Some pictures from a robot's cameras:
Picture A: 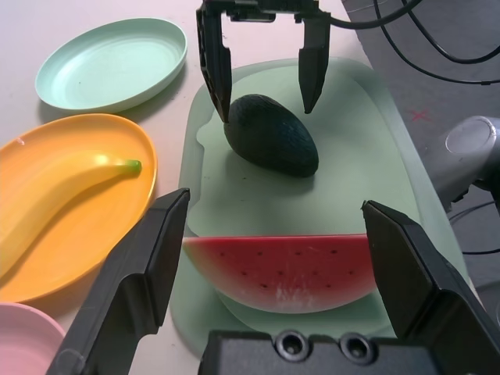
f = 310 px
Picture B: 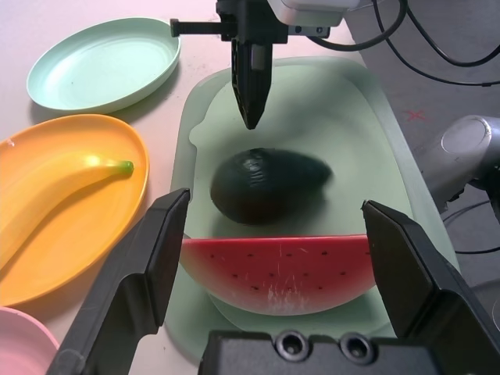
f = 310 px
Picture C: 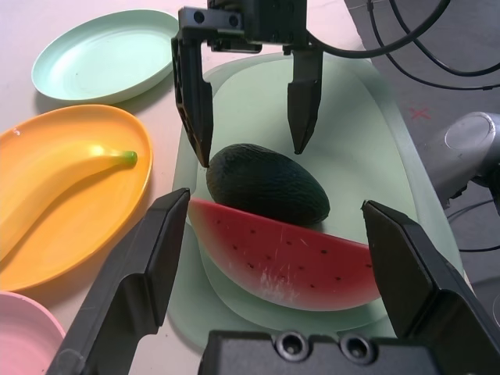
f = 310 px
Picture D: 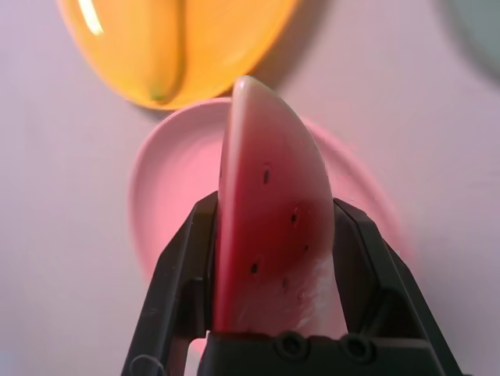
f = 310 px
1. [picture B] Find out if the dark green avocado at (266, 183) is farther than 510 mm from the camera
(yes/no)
No.
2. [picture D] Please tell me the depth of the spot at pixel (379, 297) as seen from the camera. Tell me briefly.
The camera is 80 mm from the spot at pixel (379, 297).
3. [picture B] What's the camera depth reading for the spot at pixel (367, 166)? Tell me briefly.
269 mm from the camera.
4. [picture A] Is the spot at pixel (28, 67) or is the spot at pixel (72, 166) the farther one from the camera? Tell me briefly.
The spot at pixel (28, 67), by depth.
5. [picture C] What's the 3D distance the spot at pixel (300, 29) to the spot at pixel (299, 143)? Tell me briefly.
Estimated: 93 mm.
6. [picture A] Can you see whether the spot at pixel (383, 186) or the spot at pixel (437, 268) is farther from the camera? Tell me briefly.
It would be the spot at pixel (383, 186).
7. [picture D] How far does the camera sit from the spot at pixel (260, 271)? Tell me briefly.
The camera is 83 mm from the spot at pixel (260, 271).
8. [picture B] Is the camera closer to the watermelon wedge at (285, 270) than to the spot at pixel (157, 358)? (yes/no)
Yes.
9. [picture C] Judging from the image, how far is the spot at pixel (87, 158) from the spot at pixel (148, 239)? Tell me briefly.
roughly 241 mm
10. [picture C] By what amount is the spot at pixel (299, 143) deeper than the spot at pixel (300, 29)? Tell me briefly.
The spot at pixel (299, 143) is farther by 65 mm.
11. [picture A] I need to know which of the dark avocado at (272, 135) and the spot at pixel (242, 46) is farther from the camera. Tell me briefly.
That's the spot at pixel (242, 46).
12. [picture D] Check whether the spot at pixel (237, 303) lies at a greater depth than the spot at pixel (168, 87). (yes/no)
No.
